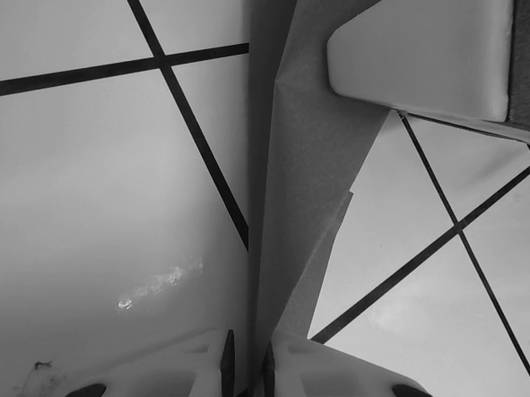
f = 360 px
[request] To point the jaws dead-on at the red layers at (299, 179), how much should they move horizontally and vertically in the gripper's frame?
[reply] 1.3 cm right, 4.1 cm up
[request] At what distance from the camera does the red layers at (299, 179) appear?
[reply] 9.0 cm
